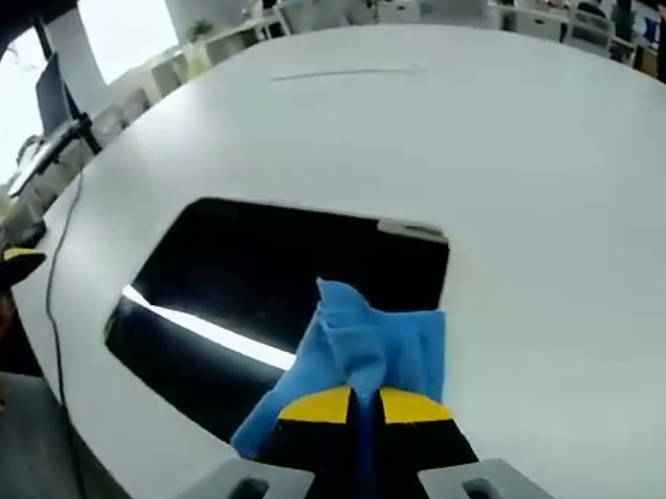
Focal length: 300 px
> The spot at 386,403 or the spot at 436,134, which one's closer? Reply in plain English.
Looks like the spot at 386,403.
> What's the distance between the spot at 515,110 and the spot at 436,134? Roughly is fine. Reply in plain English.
5 in
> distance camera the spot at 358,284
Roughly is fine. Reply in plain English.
The spot at 358,284 sits about 7 in away.
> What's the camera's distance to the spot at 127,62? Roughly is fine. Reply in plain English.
Close to 122 in.
